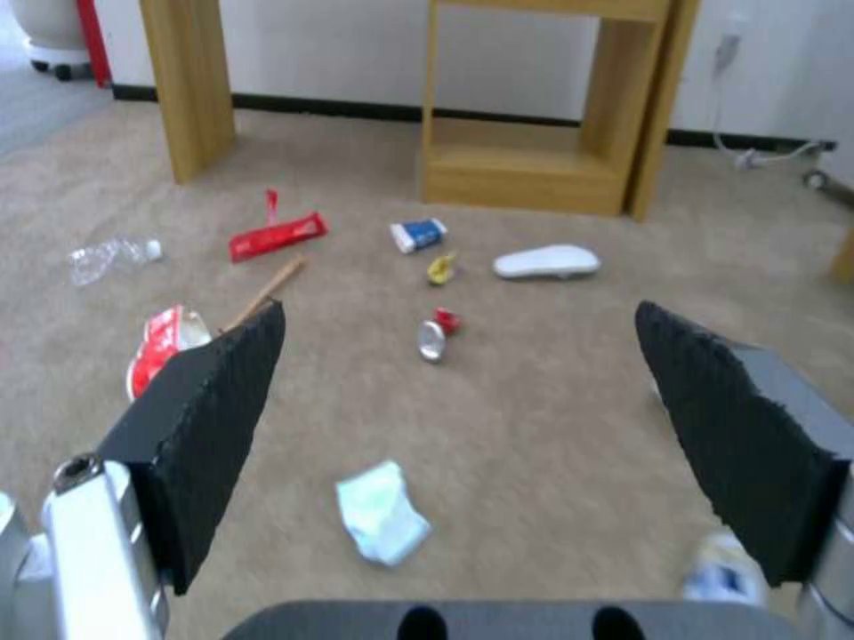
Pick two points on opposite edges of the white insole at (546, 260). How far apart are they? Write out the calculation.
Real span ~ 24.1 cm
Endpoints: (494, 262), (598, 260)
Span in pixels = sqrt((598 - 494)**2 + (262 - 260)**2) = 104 px
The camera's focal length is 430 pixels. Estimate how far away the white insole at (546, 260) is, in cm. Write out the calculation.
Depth = focal length * real span / span in pixels = 430 * 24.1 / 104 = 99.6 cm
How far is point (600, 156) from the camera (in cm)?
130.1
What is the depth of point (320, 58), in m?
1.640
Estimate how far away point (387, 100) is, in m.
1.700
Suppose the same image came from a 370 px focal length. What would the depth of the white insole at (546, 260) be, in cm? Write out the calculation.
Depth = focal length * real span / span in pixels = 370 * 24.1 / 104 = 85.7 cm
